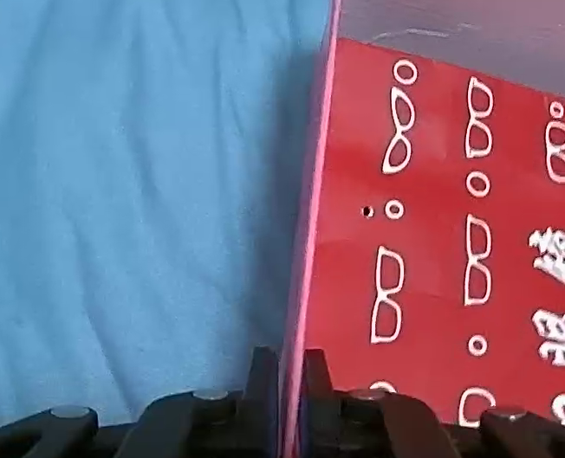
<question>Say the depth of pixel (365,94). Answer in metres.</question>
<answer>0.255 metres</answer>
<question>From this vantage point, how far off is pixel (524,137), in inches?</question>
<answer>10.0 inches</answer>
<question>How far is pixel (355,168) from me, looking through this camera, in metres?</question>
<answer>0.240 metres</answer>
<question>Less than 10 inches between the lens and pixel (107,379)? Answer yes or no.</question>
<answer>yes</answer>
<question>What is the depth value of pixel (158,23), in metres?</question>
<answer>0.287 metres</answer>
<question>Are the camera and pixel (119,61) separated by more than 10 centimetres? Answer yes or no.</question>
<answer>yes</answer>
